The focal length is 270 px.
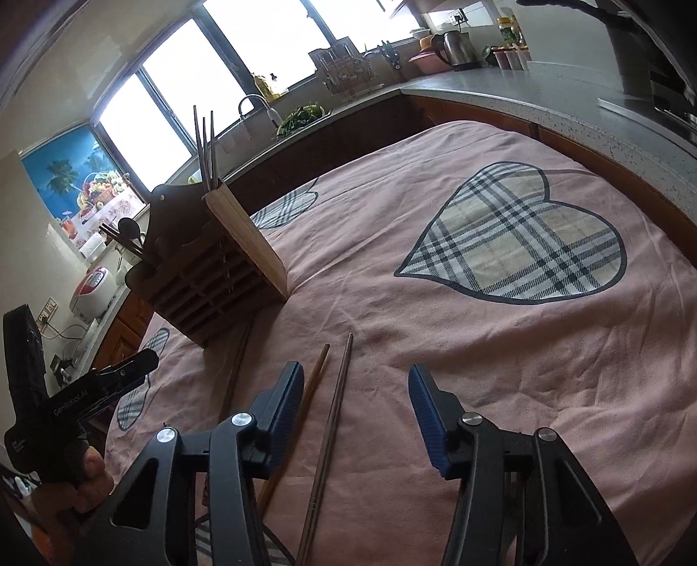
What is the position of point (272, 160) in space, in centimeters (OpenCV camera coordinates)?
(-39.5, -66.9, 112.9)

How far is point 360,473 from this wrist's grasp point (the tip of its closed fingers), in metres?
0.06

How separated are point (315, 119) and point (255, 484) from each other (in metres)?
1.46

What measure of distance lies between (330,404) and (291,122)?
58.87 inches

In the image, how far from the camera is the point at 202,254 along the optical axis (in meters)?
0.22

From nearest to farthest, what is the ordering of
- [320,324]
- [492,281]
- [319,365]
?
[492,281] < [319,365] < [320,324]

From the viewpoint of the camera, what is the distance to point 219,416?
208mm

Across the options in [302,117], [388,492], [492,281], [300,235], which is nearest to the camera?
[388,492]

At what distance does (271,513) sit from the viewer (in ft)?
0.42

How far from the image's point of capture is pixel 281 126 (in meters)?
1.25

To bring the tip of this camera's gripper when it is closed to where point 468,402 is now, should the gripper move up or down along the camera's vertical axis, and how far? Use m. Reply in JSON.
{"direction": "down", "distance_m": 0.021}

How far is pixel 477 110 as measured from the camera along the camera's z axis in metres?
0.42

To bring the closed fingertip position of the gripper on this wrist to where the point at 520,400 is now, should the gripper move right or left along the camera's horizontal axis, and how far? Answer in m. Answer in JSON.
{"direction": "right", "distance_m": 0.088}

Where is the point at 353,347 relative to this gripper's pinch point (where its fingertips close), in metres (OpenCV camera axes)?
(-0.002, -0.001, 0.066)

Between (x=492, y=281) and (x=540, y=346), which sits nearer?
(x=540, y=346)

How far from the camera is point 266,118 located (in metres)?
1.37

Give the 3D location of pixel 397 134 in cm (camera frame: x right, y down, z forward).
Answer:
(20.2, -76.1, 106.4)

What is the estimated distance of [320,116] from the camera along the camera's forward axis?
1.15m

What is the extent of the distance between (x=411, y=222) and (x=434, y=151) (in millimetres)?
192

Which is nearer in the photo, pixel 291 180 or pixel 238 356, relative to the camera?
pixel 238 356

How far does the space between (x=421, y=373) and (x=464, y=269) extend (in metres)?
0.12

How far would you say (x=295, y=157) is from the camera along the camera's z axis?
1137 millimetres

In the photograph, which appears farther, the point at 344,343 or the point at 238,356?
the point at 238,356

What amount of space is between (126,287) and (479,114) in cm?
145.8

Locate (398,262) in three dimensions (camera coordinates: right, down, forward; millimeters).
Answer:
(39, -32, 234)

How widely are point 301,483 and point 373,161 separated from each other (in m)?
0.48

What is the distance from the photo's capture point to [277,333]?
0.24m
